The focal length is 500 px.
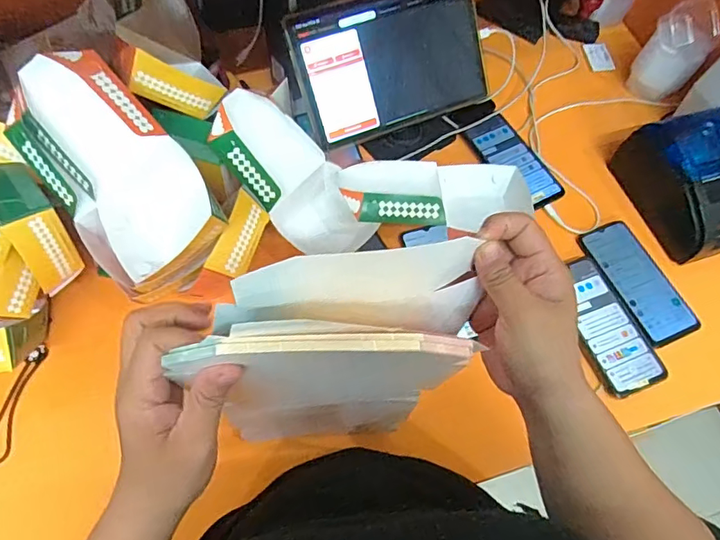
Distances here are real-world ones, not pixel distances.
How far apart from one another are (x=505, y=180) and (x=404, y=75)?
7.64 inches

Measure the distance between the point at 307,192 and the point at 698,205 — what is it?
489 mm

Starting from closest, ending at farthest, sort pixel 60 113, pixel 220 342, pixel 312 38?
pixel 220 342, pixel 60 113, pixel 312 38

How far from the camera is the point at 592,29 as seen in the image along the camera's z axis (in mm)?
850

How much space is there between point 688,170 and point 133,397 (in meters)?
0.667

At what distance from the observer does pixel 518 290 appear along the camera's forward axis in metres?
0.320

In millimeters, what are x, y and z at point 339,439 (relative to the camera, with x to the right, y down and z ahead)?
(-23, 187, 554)

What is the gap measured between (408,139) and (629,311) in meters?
0.369

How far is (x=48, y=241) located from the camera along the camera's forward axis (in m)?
0.486

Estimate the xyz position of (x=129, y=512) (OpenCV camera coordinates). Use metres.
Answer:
(-0.136, 0.143, 0.292)

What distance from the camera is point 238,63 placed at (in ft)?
2.401

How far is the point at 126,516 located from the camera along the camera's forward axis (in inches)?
11.48

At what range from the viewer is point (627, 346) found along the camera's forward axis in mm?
607

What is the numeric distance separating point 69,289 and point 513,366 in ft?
1.714

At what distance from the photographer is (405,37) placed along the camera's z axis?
644mm

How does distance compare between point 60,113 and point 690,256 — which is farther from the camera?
point 690,256

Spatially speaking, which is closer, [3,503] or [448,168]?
[3,503]

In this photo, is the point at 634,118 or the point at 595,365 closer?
the point at 595,365

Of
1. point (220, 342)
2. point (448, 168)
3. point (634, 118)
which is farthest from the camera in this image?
point (634, 118)

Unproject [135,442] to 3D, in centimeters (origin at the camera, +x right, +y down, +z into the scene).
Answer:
(-13.0, 9.9, 28.6)

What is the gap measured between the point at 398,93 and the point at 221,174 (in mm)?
257

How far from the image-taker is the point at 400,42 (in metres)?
0.644

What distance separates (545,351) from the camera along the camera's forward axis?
1.024 feet
